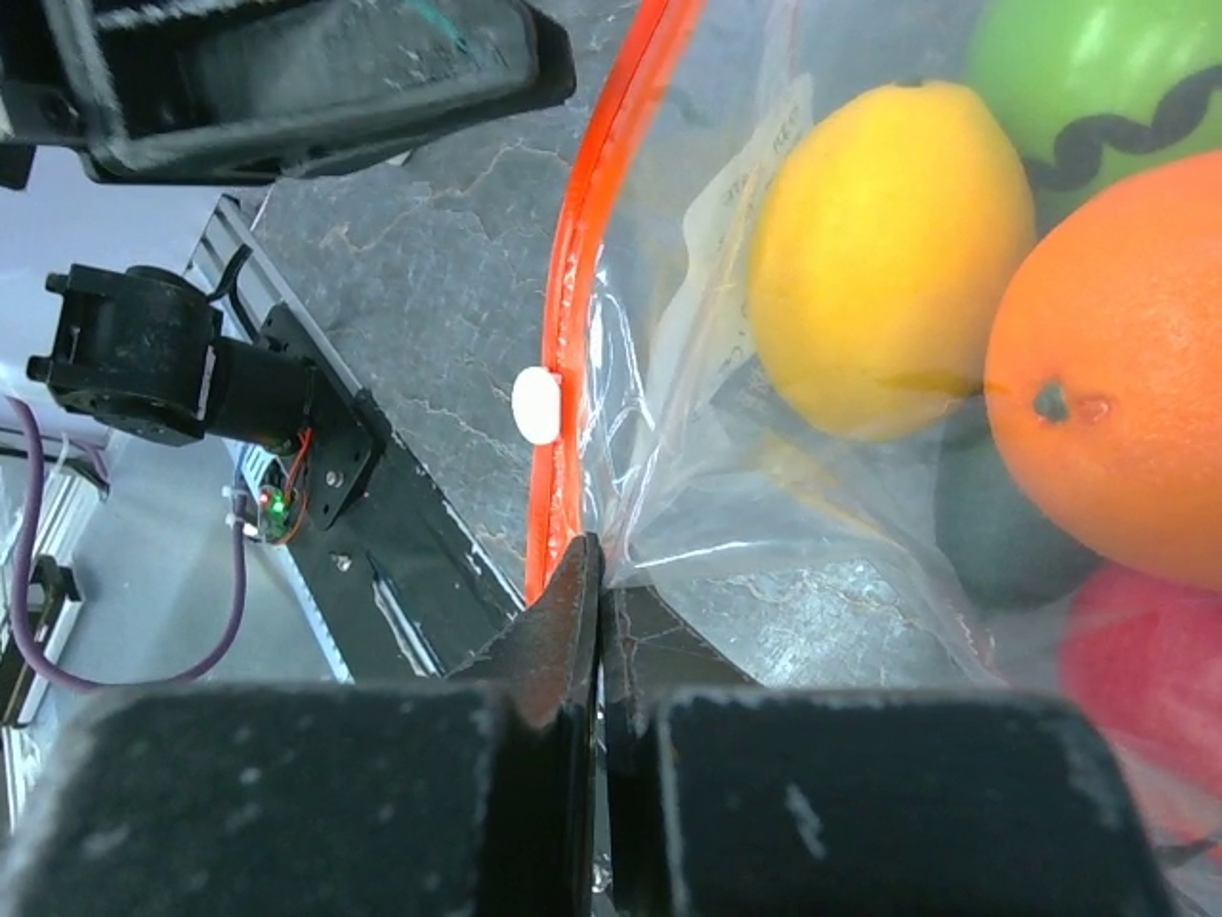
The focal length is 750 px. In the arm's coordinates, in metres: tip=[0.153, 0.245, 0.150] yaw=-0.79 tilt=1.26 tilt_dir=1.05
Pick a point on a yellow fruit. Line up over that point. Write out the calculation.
Yellow fruit: at (898, 218)
Where the gripper would land: (855, 596)
Error right in the image ≈ 0.055 m
Error up in the image ≈ 0.070 m
Image right, in the arm's axes = (cos(yaw), sin(yaw)) = (cos(-0.79), sin(-0.79)) = (0.704, -0.710)
Image up, in the arm's axes = (-sin(yaw), cos(yaw)) = (0.710, 0.704)
Move = error right × image right + error up × image up = 0.055 × (0.704, -0.710) + 0.070 × (0.710, 0.704) = (0.088, 0.010) m
Target = tip + move = (0.153, 0.245) + (0.088, 0.010) = (0.241, 0.255) m
Length of the move = √(0.088² + 0.010²) = 0.089 m
Lined up already (within 0.02 m)? 0.089 ≥ 0.02, so no
